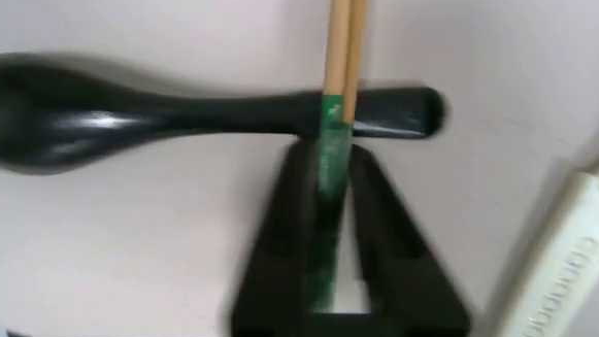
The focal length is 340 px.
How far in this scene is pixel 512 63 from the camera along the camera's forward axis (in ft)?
0.37

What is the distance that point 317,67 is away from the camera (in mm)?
109

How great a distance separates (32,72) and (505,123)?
0.15 metres

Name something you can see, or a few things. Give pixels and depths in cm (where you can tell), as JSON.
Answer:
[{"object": "black spoon", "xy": [130, 109]}, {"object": "white utensil", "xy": [572, 258], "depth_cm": 11.8}]

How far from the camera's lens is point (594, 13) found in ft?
0.37

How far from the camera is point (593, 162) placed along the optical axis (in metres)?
0.12

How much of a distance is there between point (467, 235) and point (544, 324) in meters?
0.05

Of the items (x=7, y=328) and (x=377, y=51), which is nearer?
(x=377, y=51)

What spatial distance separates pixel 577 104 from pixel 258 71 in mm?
112

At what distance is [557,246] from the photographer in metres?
0.12

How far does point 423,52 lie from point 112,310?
15.6 cm

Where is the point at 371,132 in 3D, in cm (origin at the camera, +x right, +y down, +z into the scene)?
(2.4, -1.2, 11.2)

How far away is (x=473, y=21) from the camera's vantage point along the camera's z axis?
10.9 cm

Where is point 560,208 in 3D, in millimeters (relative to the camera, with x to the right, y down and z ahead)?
(91, 14, 116)

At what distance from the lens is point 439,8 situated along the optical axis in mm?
107

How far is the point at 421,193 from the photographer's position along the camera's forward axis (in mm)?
116

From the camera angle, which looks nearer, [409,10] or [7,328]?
[409,10]
